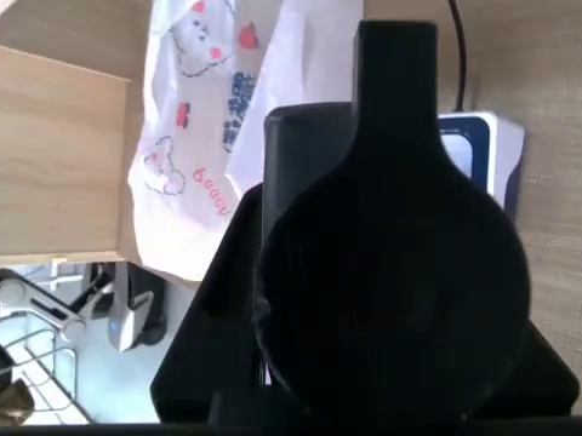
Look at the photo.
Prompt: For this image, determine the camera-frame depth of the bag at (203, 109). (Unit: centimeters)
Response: 45.6 centimeters.

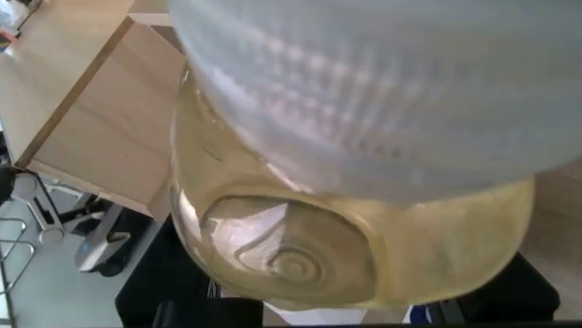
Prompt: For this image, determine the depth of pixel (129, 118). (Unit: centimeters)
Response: 62.2 centimeters.

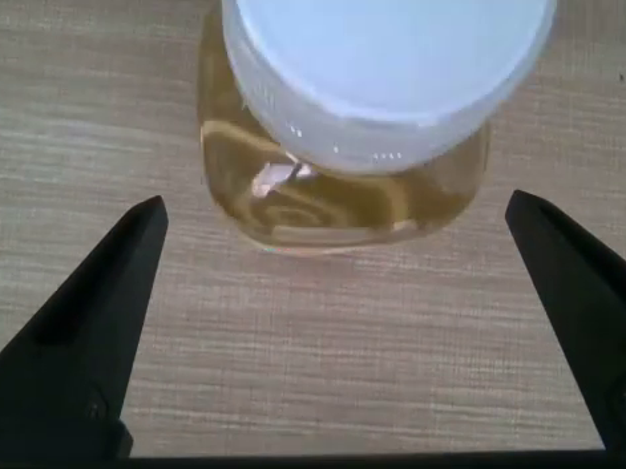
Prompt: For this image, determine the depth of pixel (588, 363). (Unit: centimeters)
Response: 9.0 centimeters.

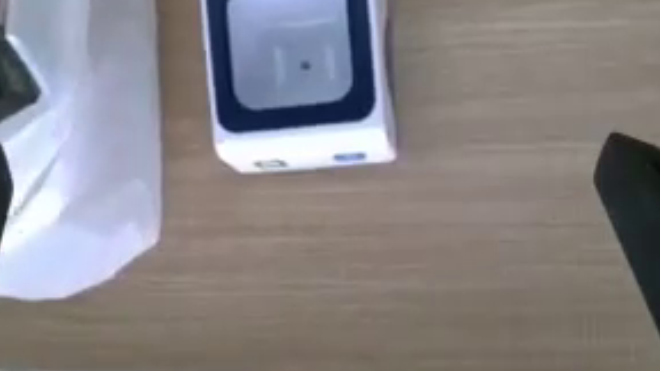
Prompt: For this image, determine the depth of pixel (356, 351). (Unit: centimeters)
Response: 41.6 centimeters.

